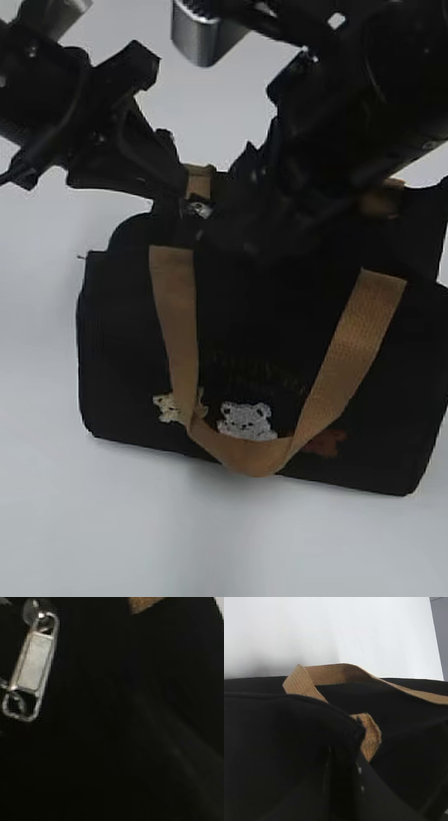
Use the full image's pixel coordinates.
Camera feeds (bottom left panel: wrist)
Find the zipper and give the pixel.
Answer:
[33,662]

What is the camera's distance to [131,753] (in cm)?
11.5

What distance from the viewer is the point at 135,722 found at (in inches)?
4.41

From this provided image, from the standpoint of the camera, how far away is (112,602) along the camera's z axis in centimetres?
11.6

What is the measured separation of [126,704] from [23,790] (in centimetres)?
2.9

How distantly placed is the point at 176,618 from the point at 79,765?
0.038 metres

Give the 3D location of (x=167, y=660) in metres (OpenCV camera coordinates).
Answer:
(0.012, -0.010, 0.120)

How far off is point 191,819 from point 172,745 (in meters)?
0.017

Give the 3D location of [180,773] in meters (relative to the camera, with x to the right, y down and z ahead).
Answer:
(0.011, 0.010, 0.092)

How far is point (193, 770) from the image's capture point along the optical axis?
0.092m

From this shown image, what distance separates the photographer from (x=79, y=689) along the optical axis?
0.381 ft

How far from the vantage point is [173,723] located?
0.351ft

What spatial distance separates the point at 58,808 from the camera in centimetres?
11.9

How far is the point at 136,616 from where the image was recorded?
118 mm

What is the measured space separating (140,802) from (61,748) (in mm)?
19
